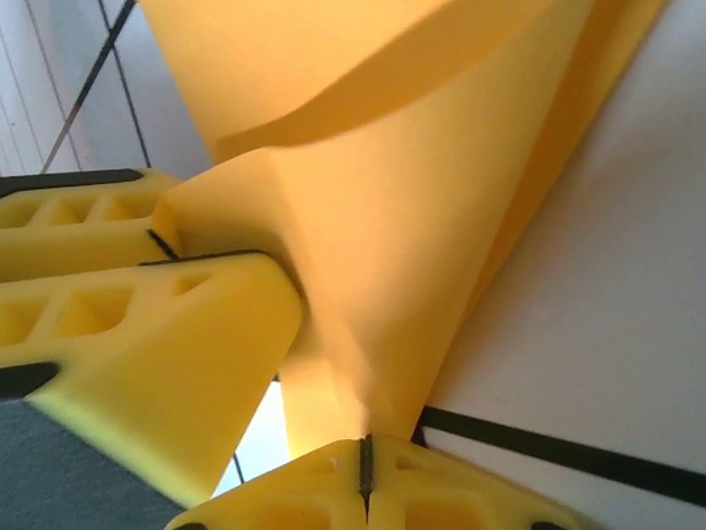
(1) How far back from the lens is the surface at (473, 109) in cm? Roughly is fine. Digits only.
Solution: 5
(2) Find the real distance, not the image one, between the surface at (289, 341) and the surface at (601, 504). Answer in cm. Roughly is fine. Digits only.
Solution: 5
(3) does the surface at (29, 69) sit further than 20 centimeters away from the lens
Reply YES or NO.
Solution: YES.
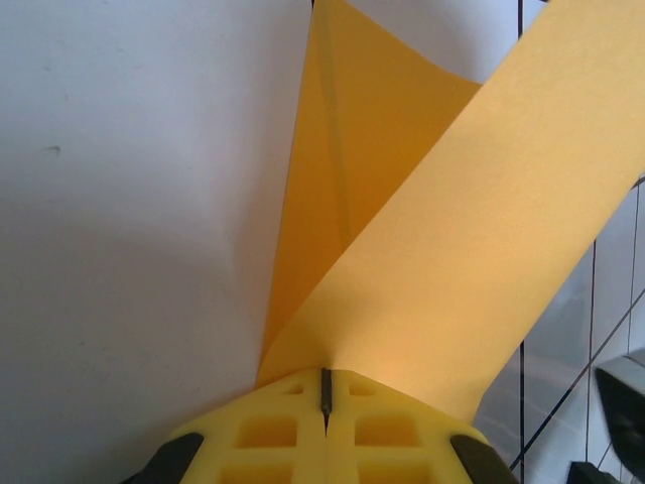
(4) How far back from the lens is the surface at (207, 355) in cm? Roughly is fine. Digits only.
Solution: 8
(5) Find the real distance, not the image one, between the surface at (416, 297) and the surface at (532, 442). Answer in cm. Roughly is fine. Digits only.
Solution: 14
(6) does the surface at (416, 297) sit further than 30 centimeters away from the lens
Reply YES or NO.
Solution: NO.
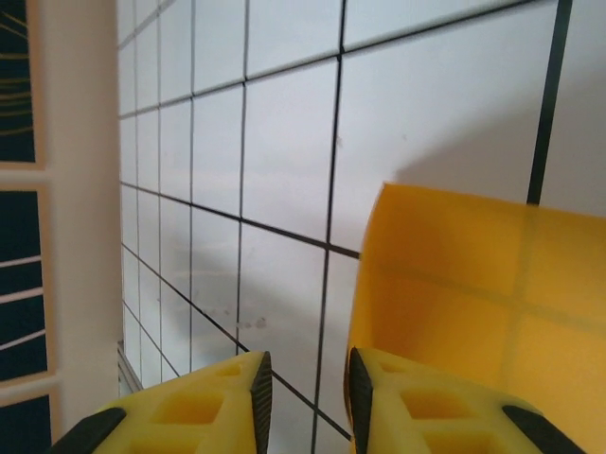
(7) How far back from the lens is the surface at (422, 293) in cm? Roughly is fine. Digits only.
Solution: 16
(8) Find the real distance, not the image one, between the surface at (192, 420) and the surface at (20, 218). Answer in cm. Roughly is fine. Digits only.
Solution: 64
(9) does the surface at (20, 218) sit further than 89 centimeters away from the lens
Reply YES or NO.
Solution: NO.
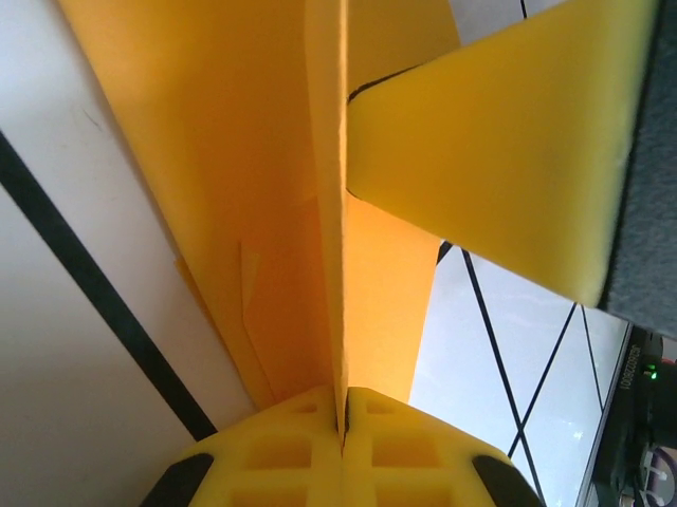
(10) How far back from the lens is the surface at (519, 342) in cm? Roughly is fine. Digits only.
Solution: 18
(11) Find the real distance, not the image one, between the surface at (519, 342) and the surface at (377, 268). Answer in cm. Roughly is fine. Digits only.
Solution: 11
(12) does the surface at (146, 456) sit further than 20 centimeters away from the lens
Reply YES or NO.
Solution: NO.
